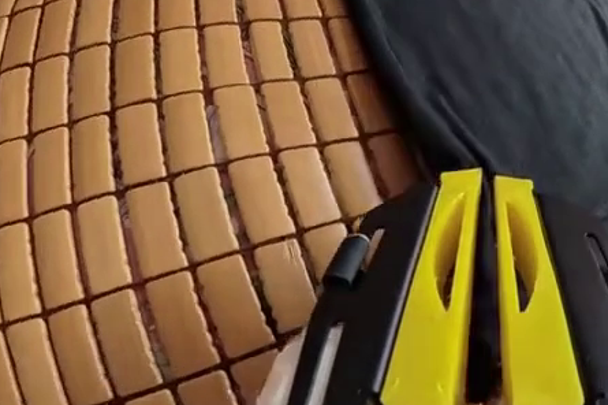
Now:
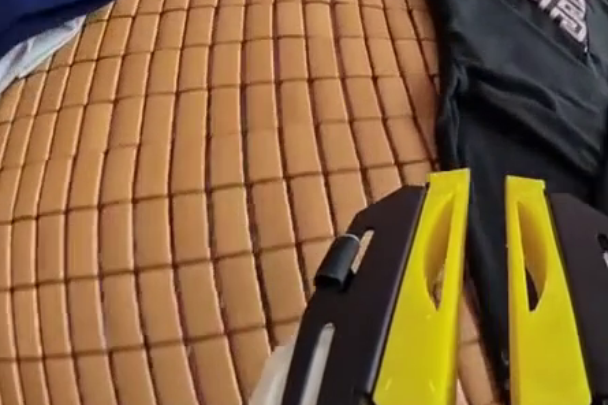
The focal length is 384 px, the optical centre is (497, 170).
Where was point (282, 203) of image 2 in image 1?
[145, 1]
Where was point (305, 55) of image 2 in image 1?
out of view
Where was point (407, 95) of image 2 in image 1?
out of view
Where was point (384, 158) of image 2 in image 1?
out of view
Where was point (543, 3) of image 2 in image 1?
out of view
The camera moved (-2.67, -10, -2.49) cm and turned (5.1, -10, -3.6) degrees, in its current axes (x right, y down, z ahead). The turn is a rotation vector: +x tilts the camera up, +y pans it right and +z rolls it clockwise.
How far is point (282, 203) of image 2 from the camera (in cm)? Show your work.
Same point in image 1: (145, 1)
Lens distortion: too large to triangulate
Estimated depth ~ 19.3 cm
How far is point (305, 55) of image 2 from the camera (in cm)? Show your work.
Same point in image 1: out of view, so can't triangulate
Estimated depth ~ 24.5 cm
